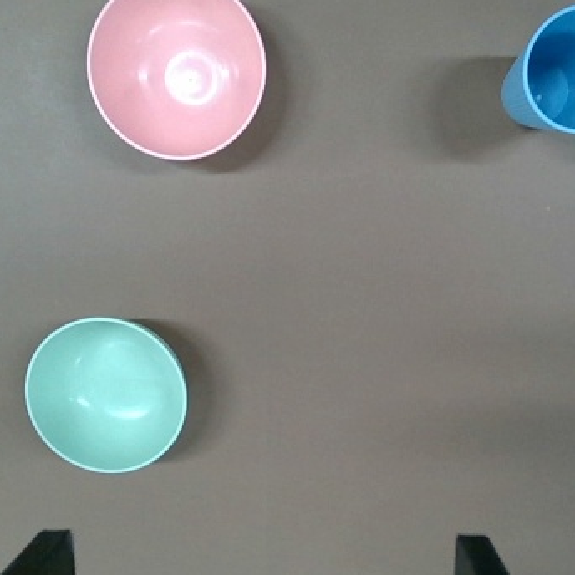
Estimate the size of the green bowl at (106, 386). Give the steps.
Actual size ≈ 13.7 cm
Edge pixels: (25, 395), (186, 395)
Size in the image = 186 - 25 = 161 px
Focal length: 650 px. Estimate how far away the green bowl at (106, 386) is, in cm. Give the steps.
Distance from the camera = focal length × actual size / size in the image = 650 × 13.7 / 161 = 55.3 cm
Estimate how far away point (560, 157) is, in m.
0.548
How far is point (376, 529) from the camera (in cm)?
62.0
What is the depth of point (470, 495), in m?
0.611
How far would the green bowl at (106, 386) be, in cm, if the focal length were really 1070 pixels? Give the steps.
Distance from the camera = focal length × actual size / size in the image = 1070 × 13.7 / 161 = 91.0 cm
